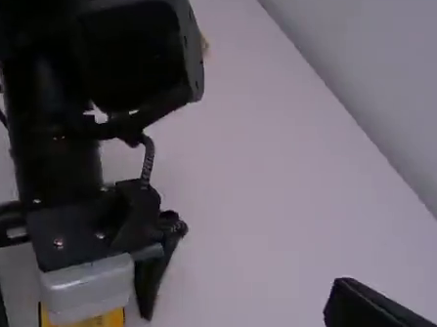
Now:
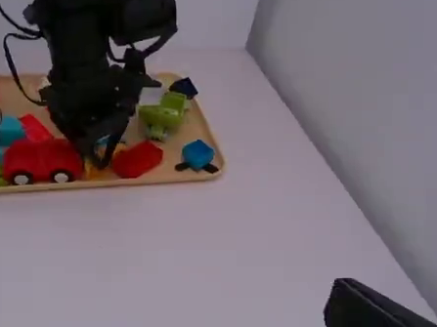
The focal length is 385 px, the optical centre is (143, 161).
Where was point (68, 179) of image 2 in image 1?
hidden
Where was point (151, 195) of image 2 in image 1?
hidden
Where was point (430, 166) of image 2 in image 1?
[398, 40]
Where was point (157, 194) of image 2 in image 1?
hidden
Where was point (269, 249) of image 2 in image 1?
[253, 118]
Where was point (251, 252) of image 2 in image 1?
[237, 119]
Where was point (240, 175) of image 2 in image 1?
[223, 60]
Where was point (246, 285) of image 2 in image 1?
[234, 144]
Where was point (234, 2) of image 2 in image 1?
out of view
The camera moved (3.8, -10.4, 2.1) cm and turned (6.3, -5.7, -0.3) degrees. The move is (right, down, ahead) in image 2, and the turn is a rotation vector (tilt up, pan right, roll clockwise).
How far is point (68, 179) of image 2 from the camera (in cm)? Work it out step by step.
Same point in image 1: hidden, so can't triangulate
Depth by eye ≈ 47.9 cm
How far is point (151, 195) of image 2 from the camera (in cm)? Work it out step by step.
Same point in image 1: hidden, so can't triangulate
Depth by eye ≈ 49.1 cm
